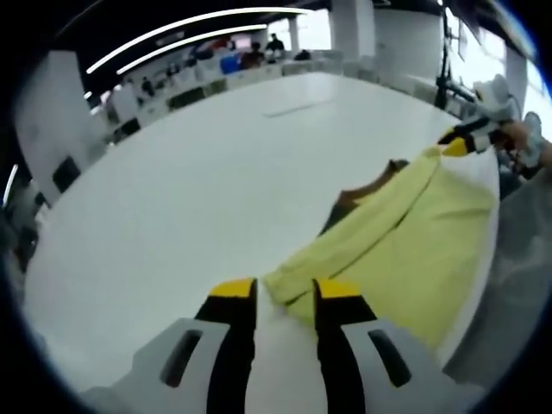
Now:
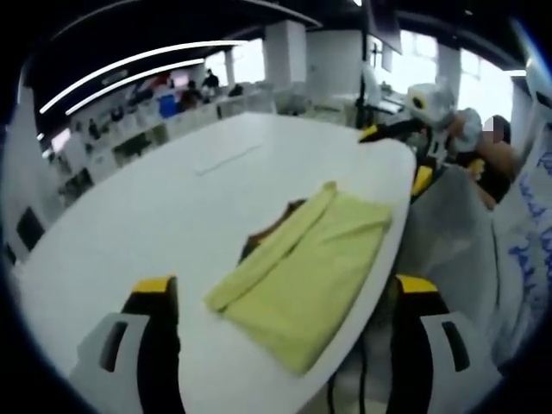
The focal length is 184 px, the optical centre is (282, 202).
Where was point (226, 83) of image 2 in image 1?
[290, 48]
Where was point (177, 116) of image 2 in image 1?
[238, 72]
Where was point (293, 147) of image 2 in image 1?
[379, 107]
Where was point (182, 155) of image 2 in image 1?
[247, 100]
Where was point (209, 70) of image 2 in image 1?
[273, 34]
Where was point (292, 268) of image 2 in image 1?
[403, 247]
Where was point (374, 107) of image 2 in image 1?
[457, 89]
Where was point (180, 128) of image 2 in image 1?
[242, 82]
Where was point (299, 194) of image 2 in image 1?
[397, 154]
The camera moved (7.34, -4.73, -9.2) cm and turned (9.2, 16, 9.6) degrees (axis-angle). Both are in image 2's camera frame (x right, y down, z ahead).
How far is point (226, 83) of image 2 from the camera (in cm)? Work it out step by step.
In image 1: (290, 48)
Lens distortion: too large to triangulate
Estimated depth ≈ 447.7 cm
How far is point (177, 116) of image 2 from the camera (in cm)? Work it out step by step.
In image 1: (238, 72)
Lens distortion: too large to triangulate
Estimated depth ≈ 186.8 cm
